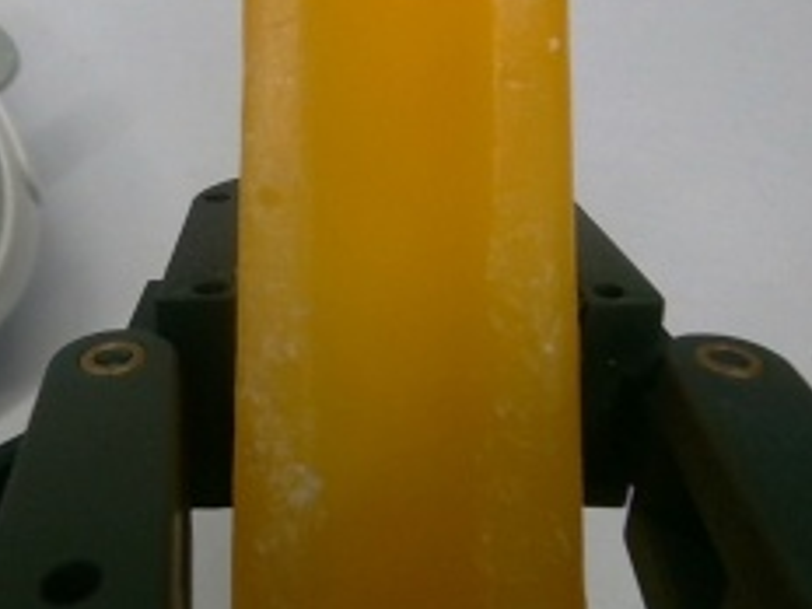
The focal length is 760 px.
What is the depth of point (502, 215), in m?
0.073
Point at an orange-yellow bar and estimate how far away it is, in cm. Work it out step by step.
Position in the image: (407, 460)
Edge pixels: (243, 259), (572, 259)
Size in pixels = 572 - 243 = 329 px
Real size ≈ 3.2 cm
Depth = focal length × real size / size in pixels = 760 × 3.2 / 329 = 7.4 cm
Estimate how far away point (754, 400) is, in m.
0.070
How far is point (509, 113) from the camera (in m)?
0.075
